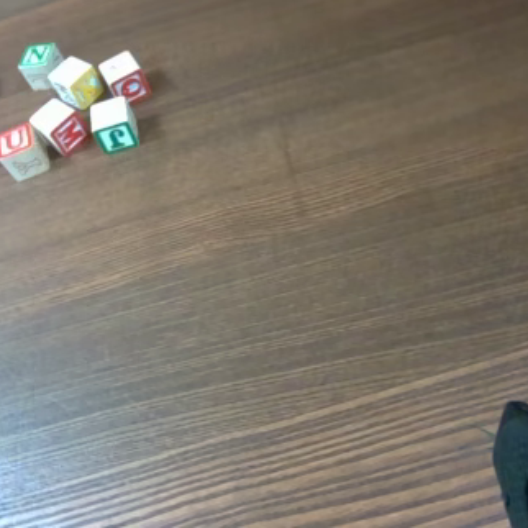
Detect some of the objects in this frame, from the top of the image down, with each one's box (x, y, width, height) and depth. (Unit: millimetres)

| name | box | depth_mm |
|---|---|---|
| white letter block | [18, 43, 44, 47] | 481 |
| white letter block | [98, 51, 54, 52] | 446 |
| white letter block | [48, 56, 55, 54] | 451 |
| white letter block | [90, 97, 49, 57] | 417 |
| white letter block | [30, 98, 59, 58] | 429 |

